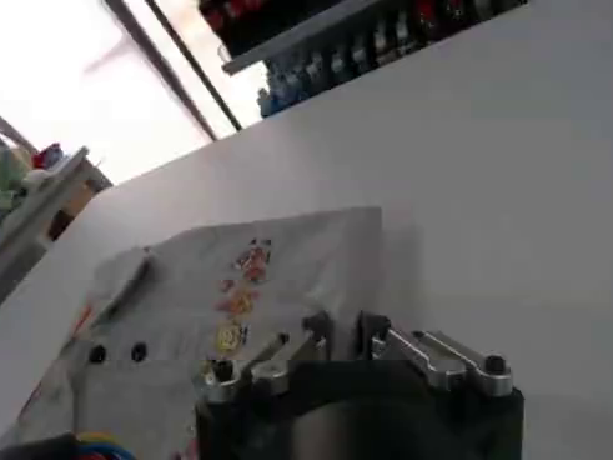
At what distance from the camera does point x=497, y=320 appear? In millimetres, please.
Approximately 201 millimetres
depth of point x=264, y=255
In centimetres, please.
Approximately 30.0 centimetres
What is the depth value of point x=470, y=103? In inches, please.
Approximately 13.8 inches
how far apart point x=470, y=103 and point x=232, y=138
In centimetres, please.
Approximately 34.6 centimetres
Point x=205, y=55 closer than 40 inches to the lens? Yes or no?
No
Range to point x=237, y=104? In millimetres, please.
Approximately 2216 millimetres
